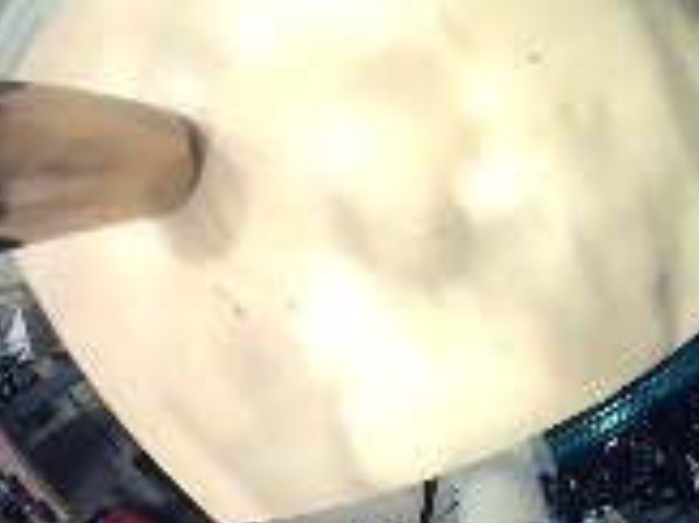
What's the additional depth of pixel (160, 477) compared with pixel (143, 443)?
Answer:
About 37 in.
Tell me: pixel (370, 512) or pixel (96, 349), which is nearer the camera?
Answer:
Pixel (96, 349).
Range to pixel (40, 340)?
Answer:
About 41 in.
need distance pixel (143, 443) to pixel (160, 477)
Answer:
About 58 in.
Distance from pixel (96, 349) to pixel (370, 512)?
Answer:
About 54 in.
